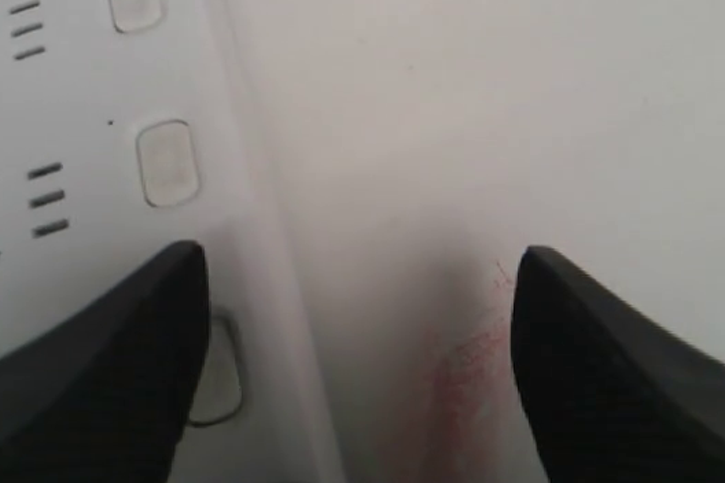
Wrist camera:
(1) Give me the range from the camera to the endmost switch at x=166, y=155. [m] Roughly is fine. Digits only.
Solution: 0.14
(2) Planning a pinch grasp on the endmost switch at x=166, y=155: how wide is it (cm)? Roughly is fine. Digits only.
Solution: 1
